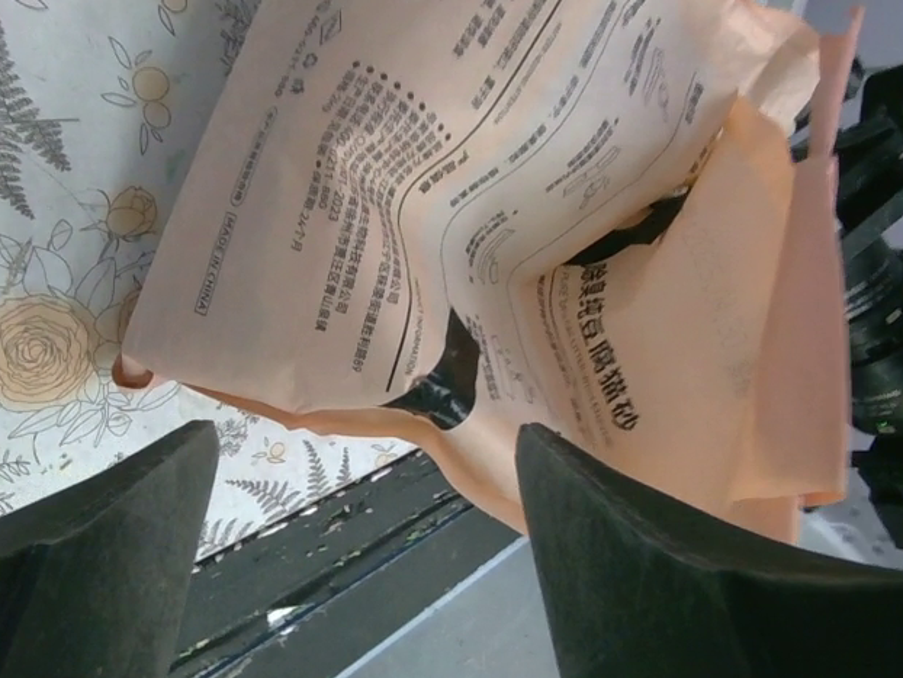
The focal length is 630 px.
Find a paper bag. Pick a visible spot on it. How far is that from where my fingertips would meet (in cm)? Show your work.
Where the fingertips would meet: pixel (367, 434), depth ≈ 14.9 cm
Paper bag: pixel (447, 138), depth ≈ 18.2 cm
Ahead = object depth - fingertip depth = 18.2 - 14.9 = 3.3 cm
Right of the fingertips ≈ 2.3 cm
Down from the fingertips ≈ -8.2 cm
Distance = √(ahead² + right² + down²) = √(3.3² + 2.3² + (-8.2)²) = 9.1 cm
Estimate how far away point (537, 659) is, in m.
0.55
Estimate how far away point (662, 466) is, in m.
0.21
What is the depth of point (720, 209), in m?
0.21
